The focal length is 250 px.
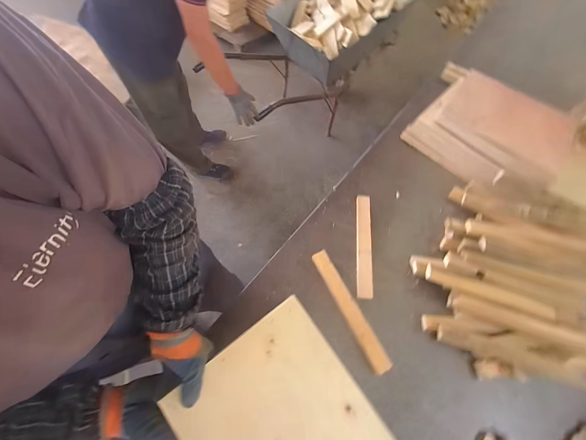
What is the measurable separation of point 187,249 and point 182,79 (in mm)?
1229

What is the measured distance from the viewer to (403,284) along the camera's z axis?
627 mm

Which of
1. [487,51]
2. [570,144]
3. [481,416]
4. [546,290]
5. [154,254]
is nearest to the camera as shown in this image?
[154,254]

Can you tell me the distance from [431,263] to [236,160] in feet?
4.752

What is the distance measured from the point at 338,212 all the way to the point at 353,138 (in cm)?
146.0

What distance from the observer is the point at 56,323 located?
248 millimetres

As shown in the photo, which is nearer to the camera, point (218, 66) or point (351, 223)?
point (351, 223)

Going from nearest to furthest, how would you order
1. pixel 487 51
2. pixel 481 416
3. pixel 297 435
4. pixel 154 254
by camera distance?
pixel 154 254, pixel 297 435, pixel 481 416, pixel 487 51

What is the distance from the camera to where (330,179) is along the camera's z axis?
167.7cm

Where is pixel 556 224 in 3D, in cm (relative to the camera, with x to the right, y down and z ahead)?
(68.7, 1.0, 65.0)

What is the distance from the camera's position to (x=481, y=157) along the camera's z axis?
29.47 inches

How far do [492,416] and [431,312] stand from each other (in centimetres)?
21.8

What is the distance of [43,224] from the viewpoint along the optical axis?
0.643ft

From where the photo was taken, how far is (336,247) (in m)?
0.663

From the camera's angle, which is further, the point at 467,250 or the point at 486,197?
the point at 486,197

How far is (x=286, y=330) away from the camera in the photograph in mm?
487

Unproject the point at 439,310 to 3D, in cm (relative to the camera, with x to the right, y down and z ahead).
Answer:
(35.1, 21.8, 59.8)

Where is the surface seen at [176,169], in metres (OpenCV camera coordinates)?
(-0.166, -0.072, 0.354)

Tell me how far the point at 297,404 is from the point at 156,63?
1.201 meters

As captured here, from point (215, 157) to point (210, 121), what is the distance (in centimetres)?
27.4

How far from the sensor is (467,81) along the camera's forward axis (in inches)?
34.78

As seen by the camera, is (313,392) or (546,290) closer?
(313,392)

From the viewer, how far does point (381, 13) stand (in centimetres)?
144.1
